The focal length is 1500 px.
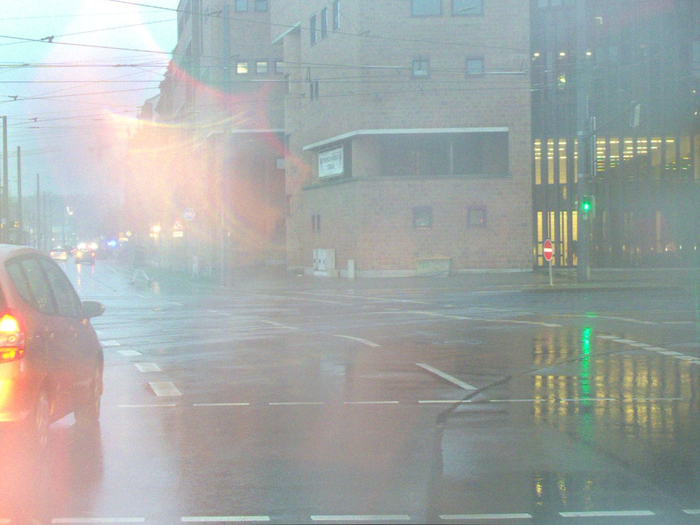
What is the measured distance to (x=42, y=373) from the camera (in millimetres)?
9537

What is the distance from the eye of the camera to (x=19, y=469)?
9448 mm

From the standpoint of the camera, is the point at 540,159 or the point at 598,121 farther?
the point at 540,159

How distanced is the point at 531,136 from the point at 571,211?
12.2ft

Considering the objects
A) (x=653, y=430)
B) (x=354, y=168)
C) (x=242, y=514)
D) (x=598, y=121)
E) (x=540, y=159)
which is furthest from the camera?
(x=354, y=168)

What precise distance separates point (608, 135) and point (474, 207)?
987 cm

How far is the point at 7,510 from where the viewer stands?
9339mm

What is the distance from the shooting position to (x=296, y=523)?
26.6 ft

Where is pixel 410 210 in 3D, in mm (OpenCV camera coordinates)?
(2704, -2298, 66712)

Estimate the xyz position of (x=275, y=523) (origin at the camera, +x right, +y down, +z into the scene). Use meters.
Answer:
(-0.40, 1.39, 8.02)

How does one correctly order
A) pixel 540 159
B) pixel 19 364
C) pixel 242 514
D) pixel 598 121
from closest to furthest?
pixel 242 514
pixel 19 364
pixel 598 121
pixel 540 159

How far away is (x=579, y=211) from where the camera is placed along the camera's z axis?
217 feet

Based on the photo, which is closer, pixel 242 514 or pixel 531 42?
pixel 242 514

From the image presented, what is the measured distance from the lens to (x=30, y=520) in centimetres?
943

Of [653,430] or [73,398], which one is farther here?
[653,430]

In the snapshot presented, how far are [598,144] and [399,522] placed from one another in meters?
51.4

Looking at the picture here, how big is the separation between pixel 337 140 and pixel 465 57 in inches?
357

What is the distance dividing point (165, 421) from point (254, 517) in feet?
5.36

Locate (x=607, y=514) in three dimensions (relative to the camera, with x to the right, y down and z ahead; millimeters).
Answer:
(1438, 1398, 8364)

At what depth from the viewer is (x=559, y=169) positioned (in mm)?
66551

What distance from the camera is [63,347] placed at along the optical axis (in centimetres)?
961

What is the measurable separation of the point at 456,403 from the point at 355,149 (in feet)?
187

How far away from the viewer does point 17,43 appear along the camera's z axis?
9465mm
